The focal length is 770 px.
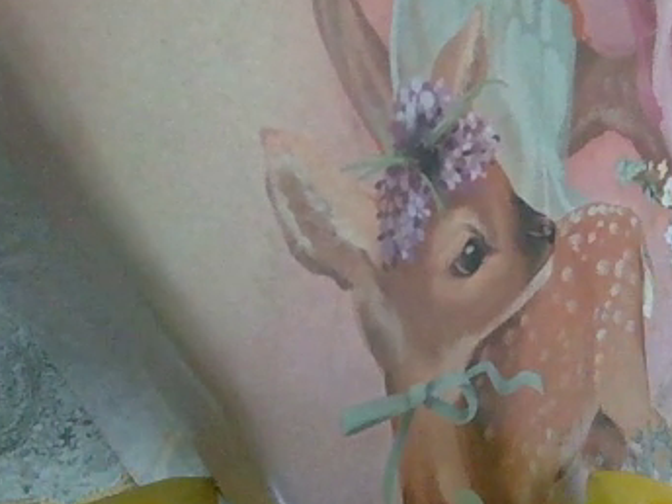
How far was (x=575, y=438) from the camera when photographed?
0.294ft

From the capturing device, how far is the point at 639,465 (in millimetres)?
98

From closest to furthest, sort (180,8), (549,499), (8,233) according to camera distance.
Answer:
(180,8)
(549,499)
(8,233)

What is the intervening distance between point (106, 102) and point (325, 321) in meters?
0.026

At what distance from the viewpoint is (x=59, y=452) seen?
0.463 feet

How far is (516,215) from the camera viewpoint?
8.2 centimetres

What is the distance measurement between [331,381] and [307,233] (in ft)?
0.046

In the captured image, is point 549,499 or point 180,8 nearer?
point 180,8

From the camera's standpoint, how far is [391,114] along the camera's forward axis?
7.1cm

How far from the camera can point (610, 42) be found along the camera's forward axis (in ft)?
0.291

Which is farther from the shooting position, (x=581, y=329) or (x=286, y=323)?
(x=581, y=329)

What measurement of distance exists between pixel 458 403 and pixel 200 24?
4.5 cm

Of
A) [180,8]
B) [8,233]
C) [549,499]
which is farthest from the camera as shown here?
[8,233]

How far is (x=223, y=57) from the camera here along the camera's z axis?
62 millimetres

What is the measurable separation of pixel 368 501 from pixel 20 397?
0.278ft

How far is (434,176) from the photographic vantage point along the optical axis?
0.075m

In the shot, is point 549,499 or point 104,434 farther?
point 104,434

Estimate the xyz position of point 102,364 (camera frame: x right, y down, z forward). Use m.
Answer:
(-0.043, 0.021, 0.144)

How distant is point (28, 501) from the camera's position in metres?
0.139

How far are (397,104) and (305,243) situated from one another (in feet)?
0.053

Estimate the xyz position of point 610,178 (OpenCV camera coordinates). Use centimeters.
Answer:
(3.3, -0.9, 9.0)

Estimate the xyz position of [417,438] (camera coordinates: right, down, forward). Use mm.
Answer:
(8, 18, 76)
